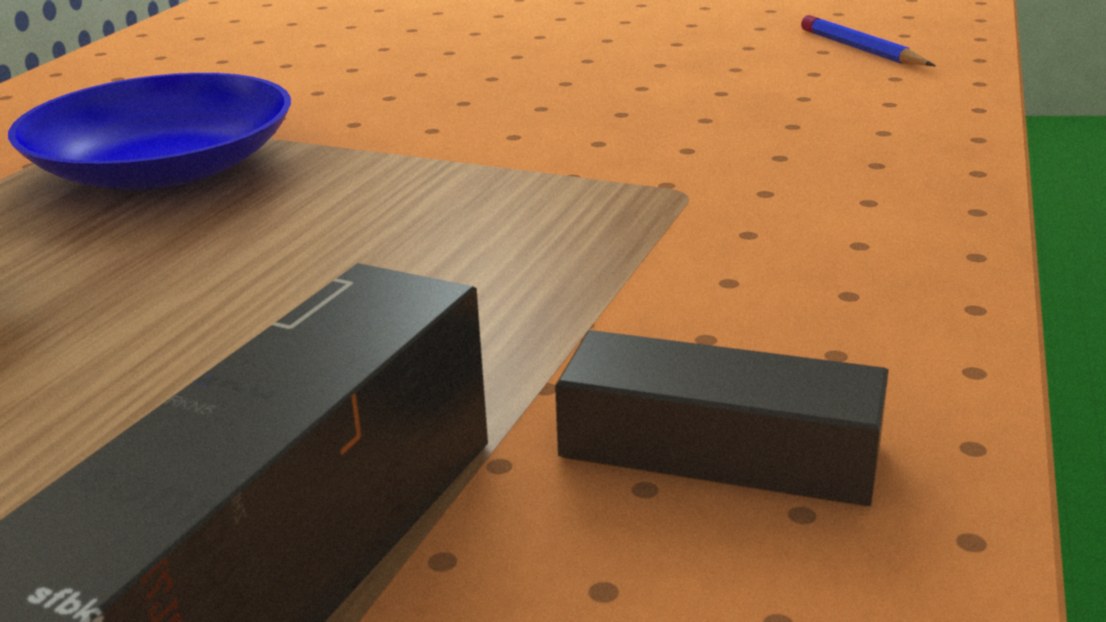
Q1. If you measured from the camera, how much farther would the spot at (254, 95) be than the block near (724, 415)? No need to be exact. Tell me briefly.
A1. Close to 258 mm.

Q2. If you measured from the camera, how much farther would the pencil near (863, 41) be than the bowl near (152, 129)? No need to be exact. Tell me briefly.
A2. Close to 86 mm.

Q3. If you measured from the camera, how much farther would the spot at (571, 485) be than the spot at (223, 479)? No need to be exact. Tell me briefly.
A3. Close to 79 mm.

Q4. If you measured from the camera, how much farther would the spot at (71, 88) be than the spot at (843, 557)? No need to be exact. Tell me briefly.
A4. Close to 357 mm.

